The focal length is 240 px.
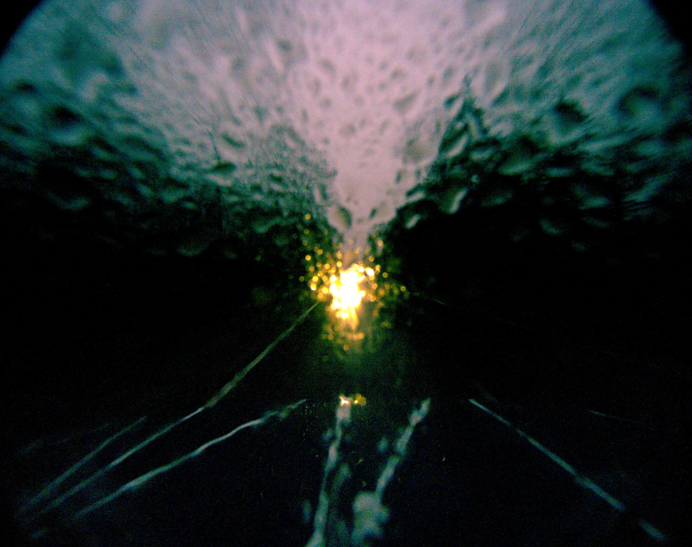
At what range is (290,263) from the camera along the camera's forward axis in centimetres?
4104

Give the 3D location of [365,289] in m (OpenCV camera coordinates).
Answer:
(1.83, 1.33, 24.29)

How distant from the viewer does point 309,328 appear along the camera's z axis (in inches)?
296

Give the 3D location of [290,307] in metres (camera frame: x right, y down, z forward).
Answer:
(-3.14, 1.71, 13.38)

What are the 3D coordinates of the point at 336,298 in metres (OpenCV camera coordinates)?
(-0.74, 1.53, 16.78)

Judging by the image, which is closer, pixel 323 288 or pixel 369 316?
pixel 369 316

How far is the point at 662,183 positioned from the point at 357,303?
19223 mm

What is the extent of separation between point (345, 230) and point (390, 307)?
6238cm

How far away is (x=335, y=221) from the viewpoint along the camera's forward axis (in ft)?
136

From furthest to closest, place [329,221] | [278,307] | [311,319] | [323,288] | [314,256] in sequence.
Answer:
[314,256] > [329,221] > [323,288] > [278,307] > [311,319]

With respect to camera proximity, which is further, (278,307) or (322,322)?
(278,307)

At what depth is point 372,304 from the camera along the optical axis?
13107 millimetres

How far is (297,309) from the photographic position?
12.2 metres

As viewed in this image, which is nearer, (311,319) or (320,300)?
(311,319)

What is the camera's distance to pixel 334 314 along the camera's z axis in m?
10.0

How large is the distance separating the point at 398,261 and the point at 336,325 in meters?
56.7

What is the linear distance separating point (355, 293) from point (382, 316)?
1096cm

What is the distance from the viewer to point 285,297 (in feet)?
64.8

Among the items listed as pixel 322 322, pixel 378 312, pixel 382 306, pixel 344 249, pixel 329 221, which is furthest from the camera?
pixel 344 249

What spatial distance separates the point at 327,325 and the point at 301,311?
12.6 feet

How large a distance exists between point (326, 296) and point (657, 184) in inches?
788

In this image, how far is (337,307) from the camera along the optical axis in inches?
478

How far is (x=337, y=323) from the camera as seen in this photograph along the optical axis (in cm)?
827
